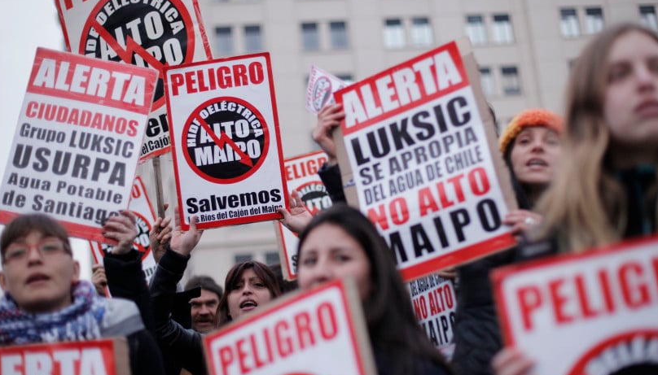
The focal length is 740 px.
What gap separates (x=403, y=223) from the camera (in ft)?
11.4

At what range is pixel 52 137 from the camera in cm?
428

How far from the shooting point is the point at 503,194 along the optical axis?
10.7ft

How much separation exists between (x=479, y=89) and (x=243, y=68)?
7.08ft

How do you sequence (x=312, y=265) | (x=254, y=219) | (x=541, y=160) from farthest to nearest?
(x=254, y=219) → (x=541, y=160) → (x=312, y=265)

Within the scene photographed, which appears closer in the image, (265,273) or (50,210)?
(50,210)

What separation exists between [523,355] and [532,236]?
45cm

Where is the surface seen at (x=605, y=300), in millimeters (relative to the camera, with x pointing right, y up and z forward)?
(774, -317, 2038)

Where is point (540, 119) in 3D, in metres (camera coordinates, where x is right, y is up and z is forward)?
(1.05, 0.34, 3.63)

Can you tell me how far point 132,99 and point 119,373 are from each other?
2.06 meters

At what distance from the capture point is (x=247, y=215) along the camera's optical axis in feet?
16.0

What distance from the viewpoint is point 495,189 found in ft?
10.8

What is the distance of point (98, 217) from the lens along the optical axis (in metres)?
4.02

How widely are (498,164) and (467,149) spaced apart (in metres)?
0.18

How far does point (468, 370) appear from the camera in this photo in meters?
3.16

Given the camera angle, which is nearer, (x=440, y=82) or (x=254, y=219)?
(x=440, y=82)

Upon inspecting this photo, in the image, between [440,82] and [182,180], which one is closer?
[440,82]

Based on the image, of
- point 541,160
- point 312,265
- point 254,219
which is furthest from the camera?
point 254,219

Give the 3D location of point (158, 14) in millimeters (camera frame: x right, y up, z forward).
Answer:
(-1292, 1314, 5628)

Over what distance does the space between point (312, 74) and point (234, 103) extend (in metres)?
1.17

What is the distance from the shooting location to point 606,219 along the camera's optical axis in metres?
2.21

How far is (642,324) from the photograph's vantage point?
6.59 ft

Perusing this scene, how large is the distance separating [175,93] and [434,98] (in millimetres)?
2226
